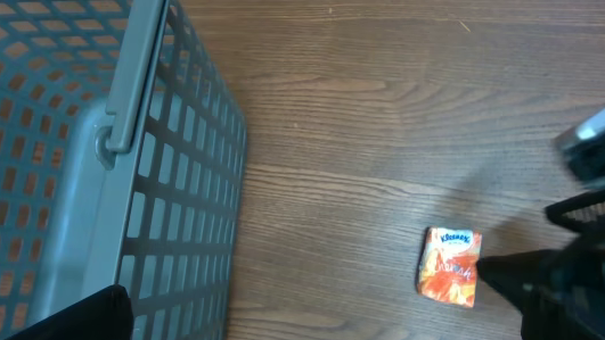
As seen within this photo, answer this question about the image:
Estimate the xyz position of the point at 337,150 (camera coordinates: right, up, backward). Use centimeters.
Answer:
(4.3, 2.3, -44.8)

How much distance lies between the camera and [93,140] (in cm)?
51.4

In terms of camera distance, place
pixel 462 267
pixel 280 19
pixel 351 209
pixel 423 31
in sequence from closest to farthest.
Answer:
1. pixel 462 267
2. pixel 351 209
3. pixel 423 31
4. pixel 280 19

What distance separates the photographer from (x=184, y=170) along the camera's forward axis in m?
0.294

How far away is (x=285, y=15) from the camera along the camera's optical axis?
50.8 centimetres

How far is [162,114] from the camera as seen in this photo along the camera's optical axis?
25.0cm

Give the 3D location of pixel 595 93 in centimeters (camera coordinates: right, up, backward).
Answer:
(33.4, 8.7, -40.2)

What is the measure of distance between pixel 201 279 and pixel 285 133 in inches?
8.13

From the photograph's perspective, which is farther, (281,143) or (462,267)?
(281,143)

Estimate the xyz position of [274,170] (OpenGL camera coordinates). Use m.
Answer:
(-0.034, 0.000, -0.459)

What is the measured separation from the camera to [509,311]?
1.215 ft

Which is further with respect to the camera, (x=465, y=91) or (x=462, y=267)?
(x=465, y=91)

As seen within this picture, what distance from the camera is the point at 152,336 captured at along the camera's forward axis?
25.9cm

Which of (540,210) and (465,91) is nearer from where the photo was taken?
(540,210)

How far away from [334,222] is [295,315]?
114 millimetres

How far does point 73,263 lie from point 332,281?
0.325m

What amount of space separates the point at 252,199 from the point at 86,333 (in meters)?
0.377

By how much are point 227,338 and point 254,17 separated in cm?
41.5

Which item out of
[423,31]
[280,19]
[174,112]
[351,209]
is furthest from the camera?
[280,19]

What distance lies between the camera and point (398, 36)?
1.532ft

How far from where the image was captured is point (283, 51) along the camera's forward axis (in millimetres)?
495

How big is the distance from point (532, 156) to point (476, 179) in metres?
0.067

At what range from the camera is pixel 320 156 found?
451mm
